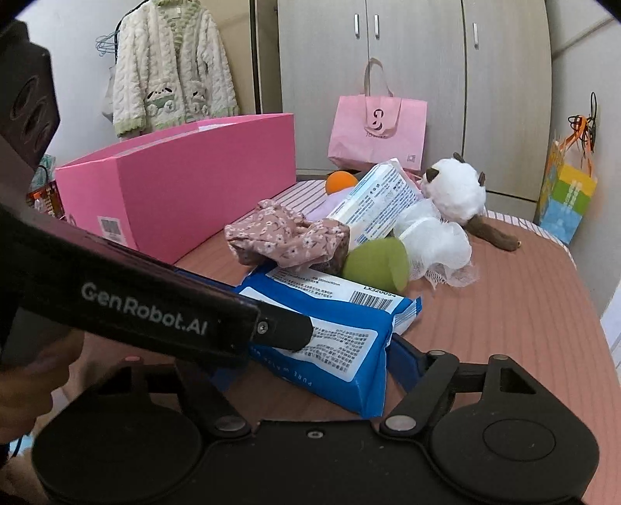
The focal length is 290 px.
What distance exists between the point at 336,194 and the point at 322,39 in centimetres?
93.7

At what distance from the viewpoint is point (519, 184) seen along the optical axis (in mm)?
853

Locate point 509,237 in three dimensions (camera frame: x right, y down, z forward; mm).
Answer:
(215, -43, 264)

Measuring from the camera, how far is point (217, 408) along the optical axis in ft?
0.207

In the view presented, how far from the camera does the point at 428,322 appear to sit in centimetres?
18.0

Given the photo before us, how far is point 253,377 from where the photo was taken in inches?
5.84

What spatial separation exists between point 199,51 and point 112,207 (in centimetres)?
117.4

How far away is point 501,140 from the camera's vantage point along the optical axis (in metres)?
0.796

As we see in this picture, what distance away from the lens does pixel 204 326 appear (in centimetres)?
7.4

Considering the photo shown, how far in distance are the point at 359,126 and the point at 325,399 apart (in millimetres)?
934

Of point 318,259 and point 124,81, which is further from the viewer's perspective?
point 124,81

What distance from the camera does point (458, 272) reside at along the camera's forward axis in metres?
0.209

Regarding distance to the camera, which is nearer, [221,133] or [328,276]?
[328,276]

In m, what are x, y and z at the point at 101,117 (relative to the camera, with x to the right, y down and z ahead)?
(-1.172, -0.886, 1.111)

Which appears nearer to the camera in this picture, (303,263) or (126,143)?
(303,263)

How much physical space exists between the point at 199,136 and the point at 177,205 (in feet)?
0.231

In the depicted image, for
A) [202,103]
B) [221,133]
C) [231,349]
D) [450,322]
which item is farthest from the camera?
[202,103]

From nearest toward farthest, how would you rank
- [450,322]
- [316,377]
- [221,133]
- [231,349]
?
[231,349] → [316,377] → [450,322] → [221,133]

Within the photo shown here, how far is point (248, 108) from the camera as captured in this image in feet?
3.806

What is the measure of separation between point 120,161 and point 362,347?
0.695 ft

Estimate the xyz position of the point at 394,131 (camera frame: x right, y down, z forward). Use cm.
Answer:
(26.0, -46.6, 82.8)

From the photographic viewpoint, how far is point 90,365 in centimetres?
14.4

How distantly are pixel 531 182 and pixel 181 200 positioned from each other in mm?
1146
